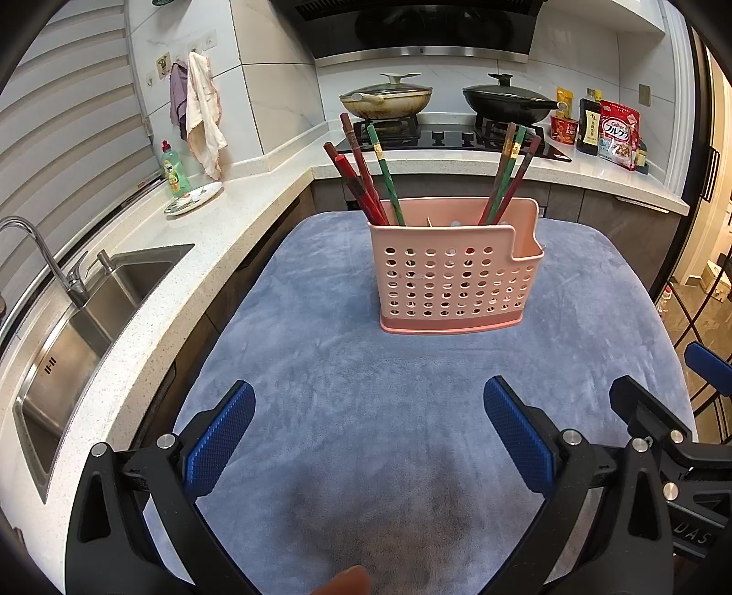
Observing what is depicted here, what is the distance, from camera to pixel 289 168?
74.0 cm

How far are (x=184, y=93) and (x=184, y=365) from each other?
0.773 metres

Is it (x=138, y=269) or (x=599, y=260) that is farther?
(x=138, y=269)

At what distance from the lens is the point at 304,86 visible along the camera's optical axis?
2.866ft

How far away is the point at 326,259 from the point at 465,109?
1.028m

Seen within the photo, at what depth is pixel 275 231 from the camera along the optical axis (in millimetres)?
577

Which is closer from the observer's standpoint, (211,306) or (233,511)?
(233,511)

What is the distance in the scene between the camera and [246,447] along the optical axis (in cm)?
24.7

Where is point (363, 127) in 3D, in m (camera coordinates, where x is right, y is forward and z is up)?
(-0.012, 0.848, 0.586)

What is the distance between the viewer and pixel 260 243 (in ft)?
1.730

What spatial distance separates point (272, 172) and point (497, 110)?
0.724m

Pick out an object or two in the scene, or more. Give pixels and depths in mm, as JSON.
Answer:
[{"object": "pink utensil holder", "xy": [451, 270], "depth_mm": 267}]

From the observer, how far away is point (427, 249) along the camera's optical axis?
252 mm

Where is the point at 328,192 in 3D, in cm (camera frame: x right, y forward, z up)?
(-11.1, 77.3, 30.2)

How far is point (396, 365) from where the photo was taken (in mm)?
305

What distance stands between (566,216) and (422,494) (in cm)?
82.1

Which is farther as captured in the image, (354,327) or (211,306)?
(211,306)

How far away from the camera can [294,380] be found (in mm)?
304
